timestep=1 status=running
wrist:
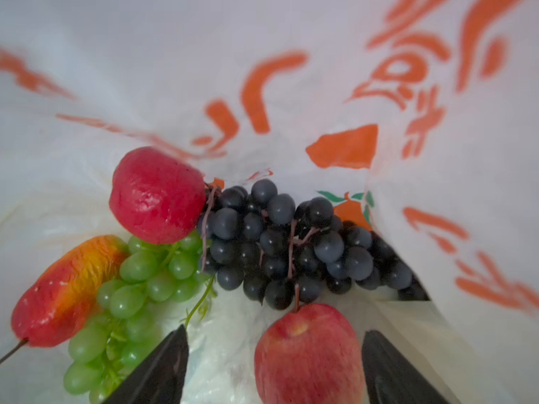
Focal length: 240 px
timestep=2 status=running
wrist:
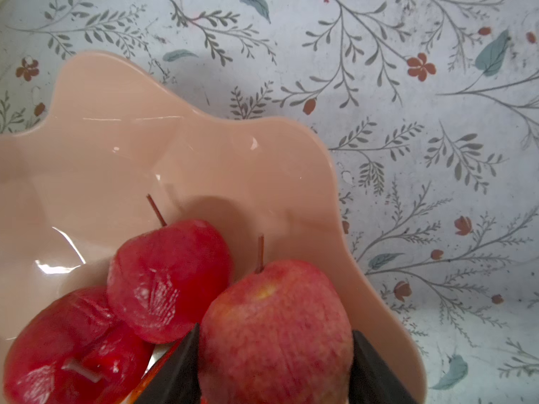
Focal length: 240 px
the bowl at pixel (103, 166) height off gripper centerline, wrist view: up 0.05 metres
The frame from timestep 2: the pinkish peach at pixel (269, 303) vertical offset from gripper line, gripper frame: up 0.02 metres
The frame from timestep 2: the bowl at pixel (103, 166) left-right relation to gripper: left
